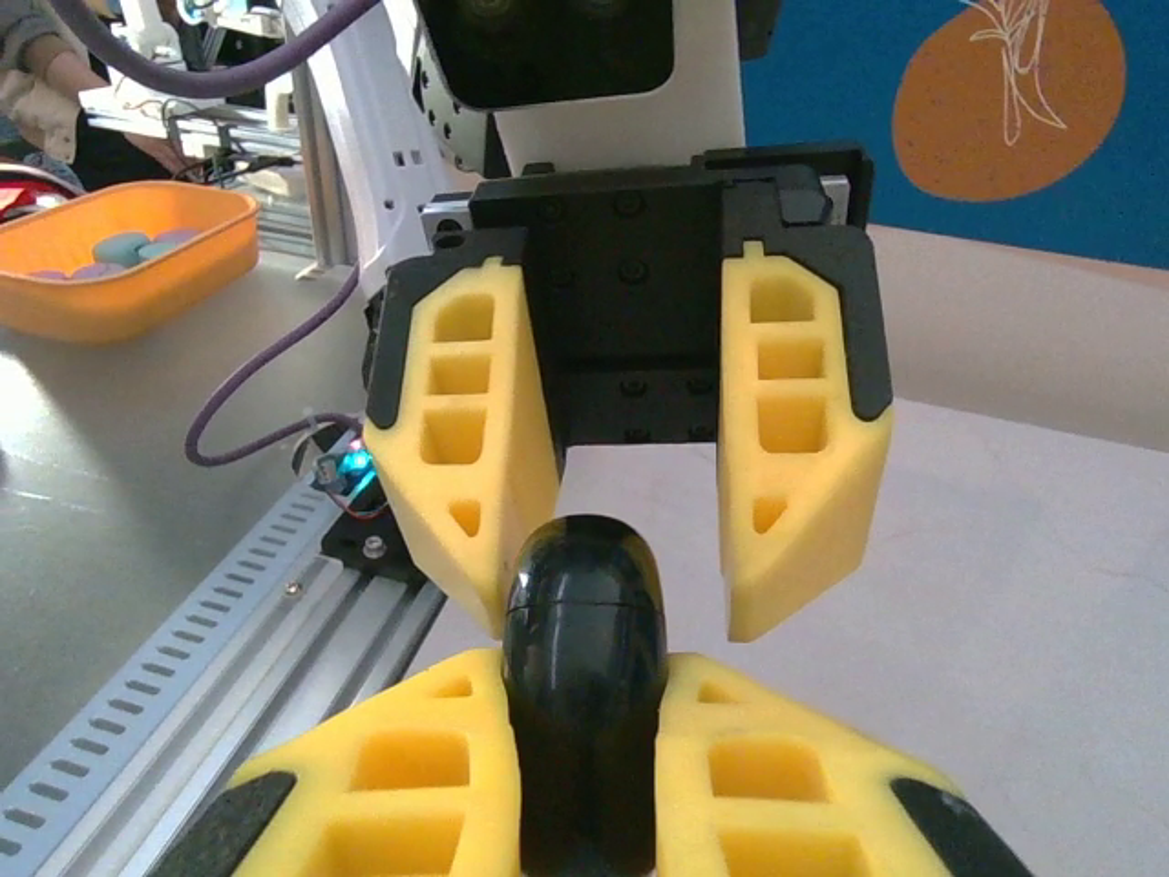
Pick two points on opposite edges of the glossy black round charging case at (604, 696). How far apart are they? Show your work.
Real span ~ 1.7 cm
Edge pixels: (506, 696), (662, 696)
Apparent span = 662 - 506 = 156 px
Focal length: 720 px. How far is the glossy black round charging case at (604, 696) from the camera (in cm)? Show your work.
Distance = focal length * real span / apparent span = 720 * 1.7 / 156 = 7.8 cm
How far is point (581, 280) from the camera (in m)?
0.154
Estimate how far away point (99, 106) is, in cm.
110.3
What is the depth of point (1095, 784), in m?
0.347
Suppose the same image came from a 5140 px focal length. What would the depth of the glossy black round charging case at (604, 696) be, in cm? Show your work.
Distance = focal length * real span / apparent span = 5140 * 1.7 / 156 = 56.0 cm
